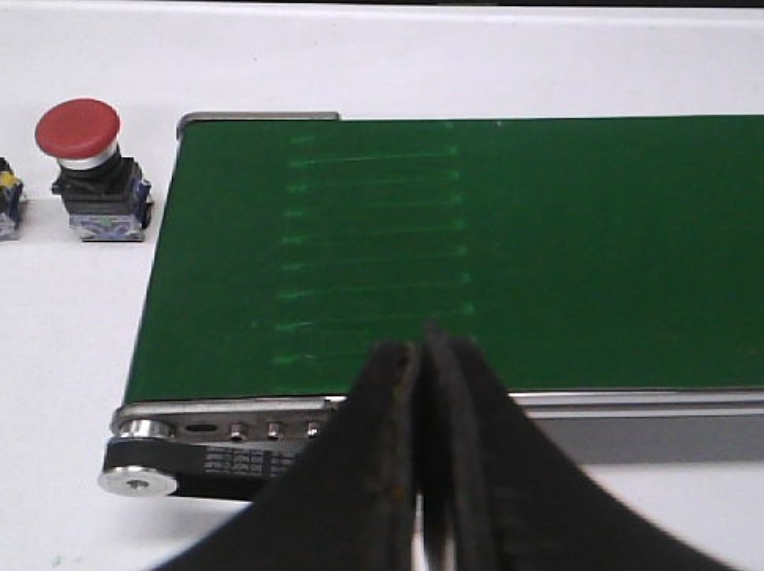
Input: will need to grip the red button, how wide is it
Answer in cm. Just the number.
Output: 3.7
